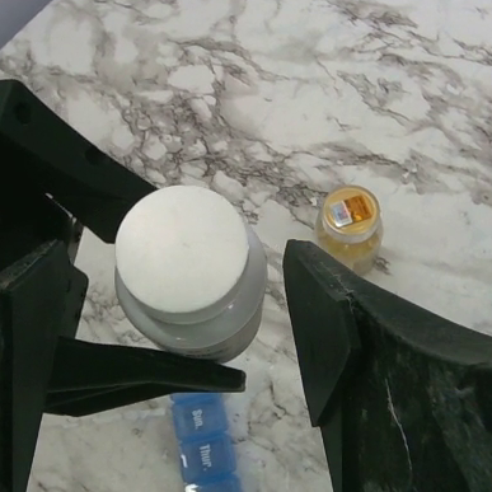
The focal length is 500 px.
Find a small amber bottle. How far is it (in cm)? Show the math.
Pixel: (350, 221)
Endpoints: (317, 215), (382, 238)
Size in pixels = √((382 - 317)² + (238 - 215)²) = 69 px
True size ≈ 5.1 cm
Distance from the camera = focal length · true size / size in pixels = 500 · 5.1 / 69 = 37.0 cm
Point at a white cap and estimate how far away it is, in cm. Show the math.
Pixel: (183, 243)
Endpoints: (182, 186), (182, 323)
Size in pixels = 323 - 186 = 137 px
True size ≈ 3.9 cm
Distance from the camera = focal length · true size / size in pixels = 500 · 3.9 / 137 = 14.2 cm
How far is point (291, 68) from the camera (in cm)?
53.9
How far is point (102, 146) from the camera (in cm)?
54.4
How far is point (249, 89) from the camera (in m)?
0.537
